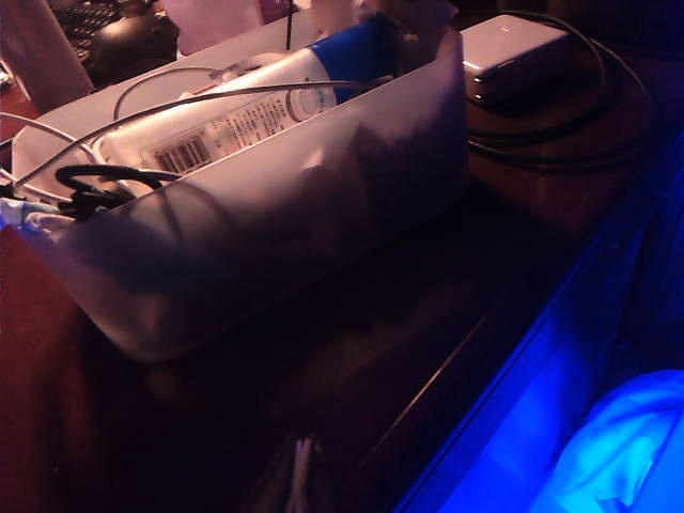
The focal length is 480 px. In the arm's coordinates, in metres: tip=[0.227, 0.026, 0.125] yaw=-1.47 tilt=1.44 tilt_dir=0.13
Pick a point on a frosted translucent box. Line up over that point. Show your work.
Frosted translucent box: at (321, 204)
Going straight down, the gripper lands: below the picture
Error right in the picture ~ -0.015 m
Error up in the picture ~ 0.143 m
Picture right, in the arm's axes = (cos(yaw), sin(yaw)) = (cos(-1.47), sin(-1.47)) = (0.101, -0.995)
Picture up, in the arm's axes = (-sin(yaw), cos(yaw)) = (0.995, 0.101)
Move = error right * picture right + error up * picture up = -0.015 * (0.101, -0.995) + 0.143 * (0.995, 0.101) = (0.141, 0.029) m
New position = tip + move = (0.227, 0.026) + (0.141, 0.029) = (0.368, 0.055) m
Distance to move = sqrt(0.141**2 + 0.029**2) = 0.144 m
Lined up before the move (within 0.02 m)? 0.144 >= 0.02, so no
